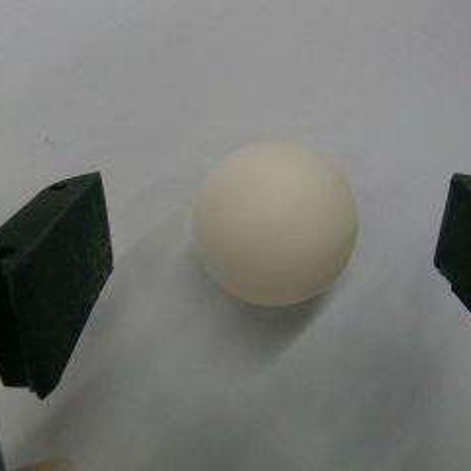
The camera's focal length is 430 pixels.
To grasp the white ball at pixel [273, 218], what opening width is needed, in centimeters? 3.7 centimeters
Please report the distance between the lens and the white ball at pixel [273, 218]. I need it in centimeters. 8.7 centimeters
